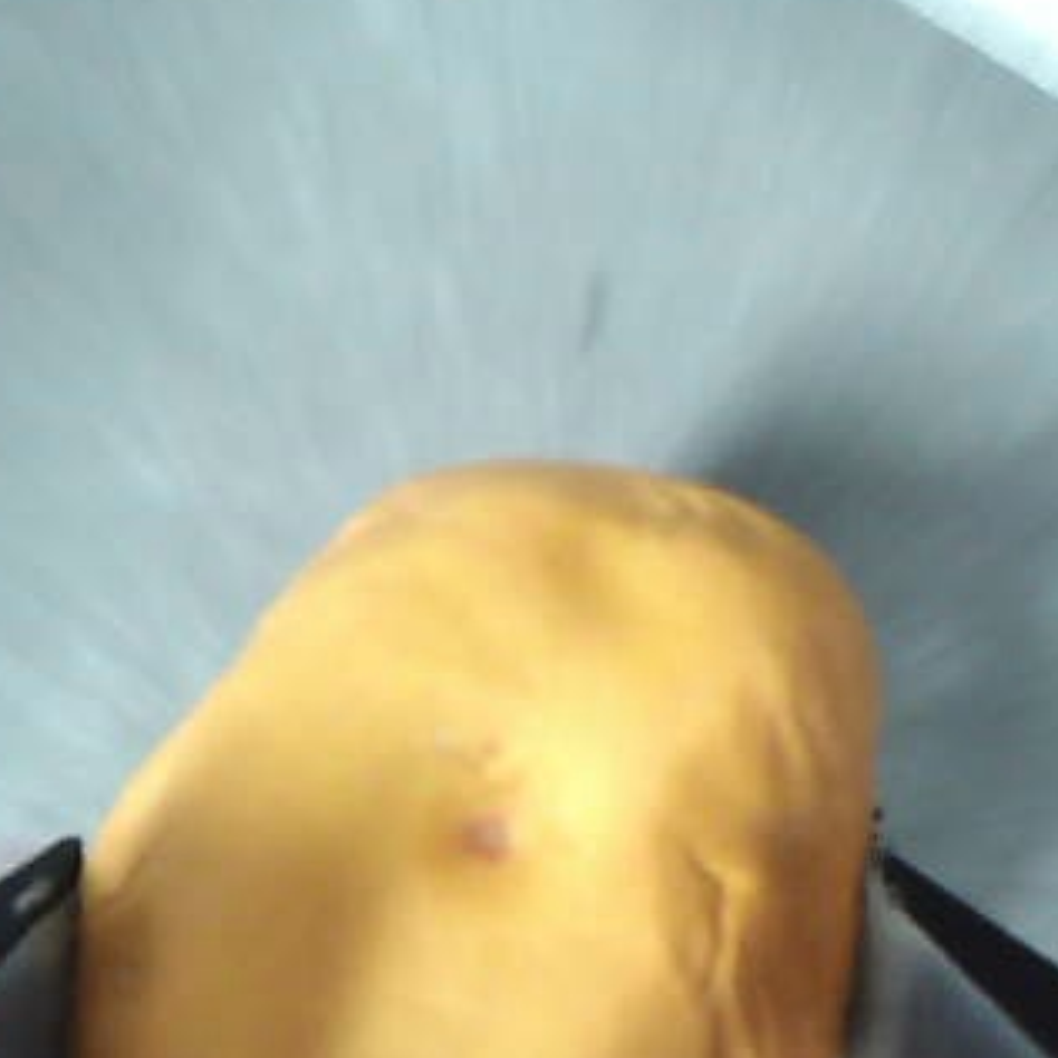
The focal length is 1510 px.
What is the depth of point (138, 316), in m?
0.22
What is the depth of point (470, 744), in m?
0.11
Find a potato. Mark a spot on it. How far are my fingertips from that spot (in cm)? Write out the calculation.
Where the fingertips would meet: at (461, 878), depth ≈ 13.4 cm
Potato: at (470, 929), depth ≈ 10.2 cm
Forward = object depth − fingertip depth = 10.2 − 13.4 = -3.2 cm
Right of the fingertips ≈ 0.1 cm
Down from the fingertips ≈ -0.3 cm
Distance = √(forward² + right² + down²) = √((-3.2)² + 0.1² + (-0.3)²) = 3.2 cm
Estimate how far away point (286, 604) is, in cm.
12.7
